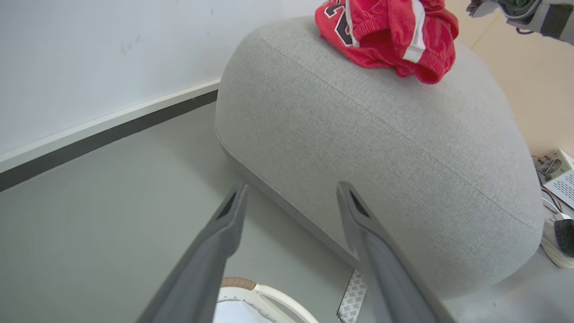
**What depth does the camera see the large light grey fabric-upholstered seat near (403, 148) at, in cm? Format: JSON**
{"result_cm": 28.4}

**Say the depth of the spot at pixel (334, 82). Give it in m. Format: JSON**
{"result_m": 0.304}

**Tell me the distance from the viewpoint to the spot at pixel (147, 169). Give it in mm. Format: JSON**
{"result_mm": 485}

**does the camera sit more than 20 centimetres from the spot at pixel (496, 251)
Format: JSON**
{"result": true}

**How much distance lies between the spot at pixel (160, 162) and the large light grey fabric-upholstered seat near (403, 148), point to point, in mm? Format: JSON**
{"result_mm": 501}

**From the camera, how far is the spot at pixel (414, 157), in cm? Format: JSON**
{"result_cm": 28.2}

